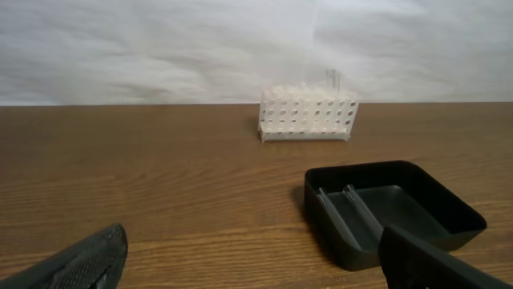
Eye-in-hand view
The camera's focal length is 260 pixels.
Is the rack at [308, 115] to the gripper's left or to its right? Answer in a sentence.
In this image, the rack at [308, 115] sits on the gripper's right.
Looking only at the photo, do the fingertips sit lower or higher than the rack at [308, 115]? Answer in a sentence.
In the photo, the fingertips appear lower than the rack at [308, 115].
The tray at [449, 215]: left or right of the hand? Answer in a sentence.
Relative to the end effector, the tray at [449, 215] falls on the right.
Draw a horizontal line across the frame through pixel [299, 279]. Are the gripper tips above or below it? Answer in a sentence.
In the frame, the gripper tips are above pixel [299, 279].
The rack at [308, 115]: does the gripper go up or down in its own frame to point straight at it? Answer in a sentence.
For pointing at the rack at [308, 115], the required vertical shift in the tool frame is down.
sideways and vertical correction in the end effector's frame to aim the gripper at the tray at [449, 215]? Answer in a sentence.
To center the tray at [449, 215] on the tool axis, the gripper moves 0.243 meters right and 0.155 meters down.
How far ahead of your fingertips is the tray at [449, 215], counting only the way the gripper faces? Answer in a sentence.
The along-axis distance from the fingertips to the tray at [449, 215] works out to 0.201 meters.
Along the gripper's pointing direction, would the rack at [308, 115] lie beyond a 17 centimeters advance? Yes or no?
Yes.
